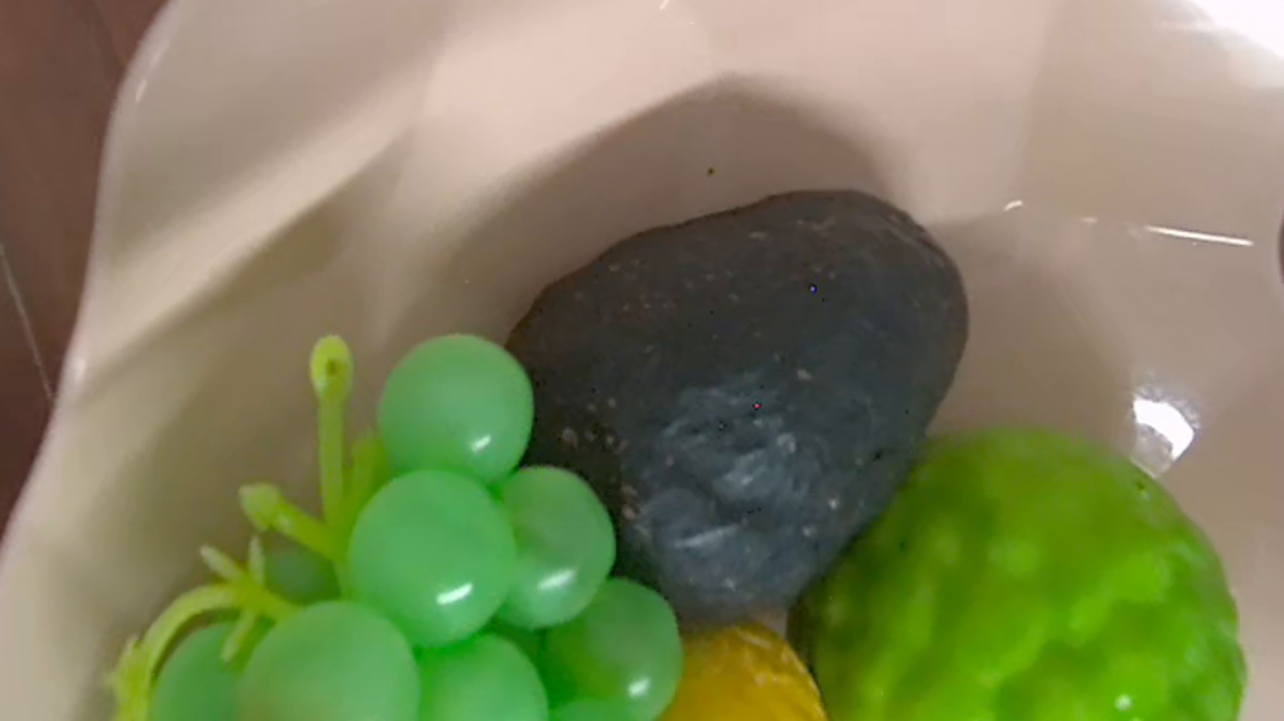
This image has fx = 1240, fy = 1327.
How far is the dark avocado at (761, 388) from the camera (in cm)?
18.4
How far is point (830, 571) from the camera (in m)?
0.21
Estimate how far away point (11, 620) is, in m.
0.13
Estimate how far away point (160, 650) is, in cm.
14.0
